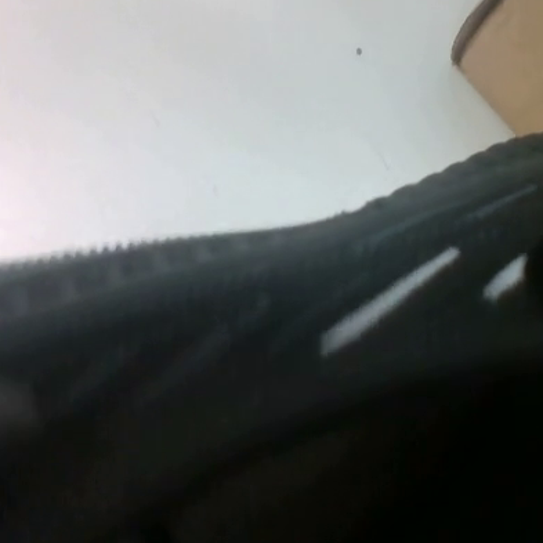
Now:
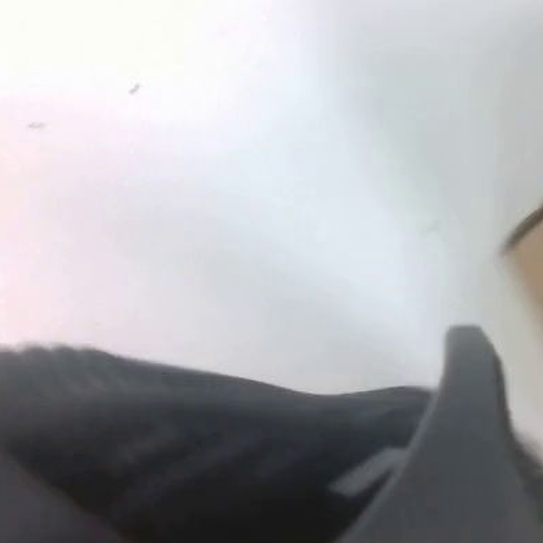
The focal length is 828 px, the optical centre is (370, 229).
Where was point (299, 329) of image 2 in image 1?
[230, 214]
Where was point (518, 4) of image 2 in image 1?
out of view
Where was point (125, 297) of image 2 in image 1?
[11, 221]
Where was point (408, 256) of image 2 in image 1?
[342, 97]
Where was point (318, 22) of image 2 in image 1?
out of view
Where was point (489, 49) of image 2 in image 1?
out of view
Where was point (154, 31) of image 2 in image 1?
out of view
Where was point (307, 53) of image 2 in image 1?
out of view
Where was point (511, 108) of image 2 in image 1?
out of view
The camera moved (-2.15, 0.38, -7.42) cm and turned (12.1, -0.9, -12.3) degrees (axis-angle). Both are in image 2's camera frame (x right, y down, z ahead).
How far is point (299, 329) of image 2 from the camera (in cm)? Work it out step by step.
In image 1: (230, 214)
Lens distortion: small
With the camera's turn undone = (230, 214) rotated by (-12.1, 0.9, 12.3) degrees = (229, 361)
Shift in x = 229 - 299 = -70 px
Pixels from centre = 229 - 370 = -141 px
Depth = (focal length * move right - pixels from centre * move ahead) / shift = (828 * (-2.15) - (-141) * (-7.42)) / (-70) = (-1780.2 - 1046.22) / (-70) = -2826.42 / (-70) = 40.4 cm
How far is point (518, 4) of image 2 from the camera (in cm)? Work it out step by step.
In image 1: out of view, so can't triangulate
Depth by eye ≈ 48.2 cm
